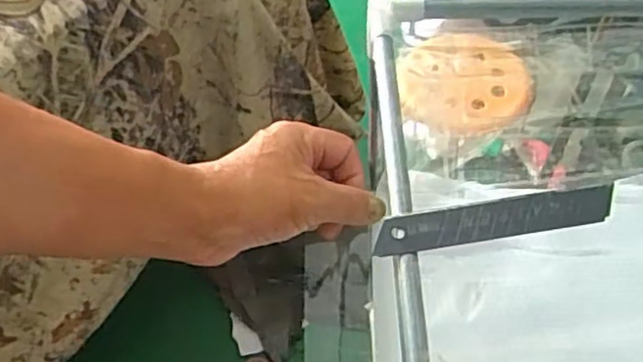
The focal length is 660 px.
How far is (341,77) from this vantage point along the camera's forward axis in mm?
1174

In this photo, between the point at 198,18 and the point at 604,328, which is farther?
the point at 198,18

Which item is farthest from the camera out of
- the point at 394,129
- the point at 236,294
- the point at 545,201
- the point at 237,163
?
the point at 236,294

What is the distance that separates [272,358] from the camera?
116.9 cm

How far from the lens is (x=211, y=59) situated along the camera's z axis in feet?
2.991

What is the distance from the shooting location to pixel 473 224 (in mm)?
262

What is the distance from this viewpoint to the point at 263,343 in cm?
118.0

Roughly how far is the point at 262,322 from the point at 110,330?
0.891ft

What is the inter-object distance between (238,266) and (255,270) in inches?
1.27

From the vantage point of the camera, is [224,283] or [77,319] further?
[224,283]

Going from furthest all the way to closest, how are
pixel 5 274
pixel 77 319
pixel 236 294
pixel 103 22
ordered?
1. pixel 236 294
2. pixel 77 319
3. pixel 5 274
4. pixel 103 22

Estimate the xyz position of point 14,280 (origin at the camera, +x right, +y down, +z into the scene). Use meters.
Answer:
(-0.408, 0.132, 0.856)

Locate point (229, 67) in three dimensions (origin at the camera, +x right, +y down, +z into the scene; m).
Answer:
(-0.129, -0.159, 0.926)

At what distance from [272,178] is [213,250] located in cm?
5.5

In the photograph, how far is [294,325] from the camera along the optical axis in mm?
1194

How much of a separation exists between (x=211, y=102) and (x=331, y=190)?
1.982ft

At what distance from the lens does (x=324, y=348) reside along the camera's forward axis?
116.8cm

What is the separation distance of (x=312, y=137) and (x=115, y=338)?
86.6 cm

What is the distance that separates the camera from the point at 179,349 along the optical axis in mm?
1158

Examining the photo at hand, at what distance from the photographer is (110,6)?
73.2cm

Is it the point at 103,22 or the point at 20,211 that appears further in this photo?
the point at 103,22

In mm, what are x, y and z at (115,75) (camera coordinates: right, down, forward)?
(-249, -127, 787)

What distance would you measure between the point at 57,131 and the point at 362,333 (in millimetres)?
980
